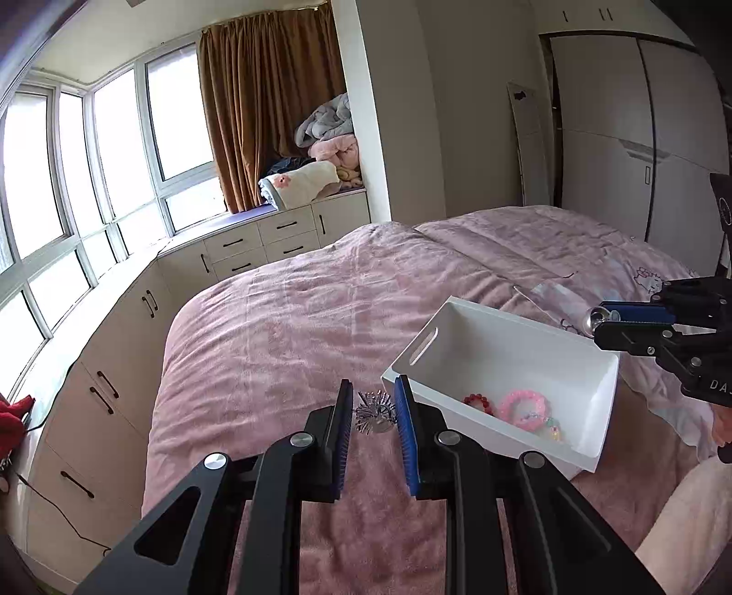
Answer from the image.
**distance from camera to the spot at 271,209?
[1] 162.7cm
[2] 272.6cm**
1

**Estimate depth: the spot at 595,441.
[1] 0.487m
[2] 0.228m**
2

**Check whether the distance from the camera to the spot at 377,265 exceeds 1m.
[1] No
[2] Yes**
1

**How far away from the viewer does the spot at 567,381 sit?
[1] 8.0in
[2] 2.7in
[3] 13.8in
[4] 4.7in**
3

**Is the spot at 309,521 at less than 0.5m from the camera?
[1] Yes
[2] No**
1

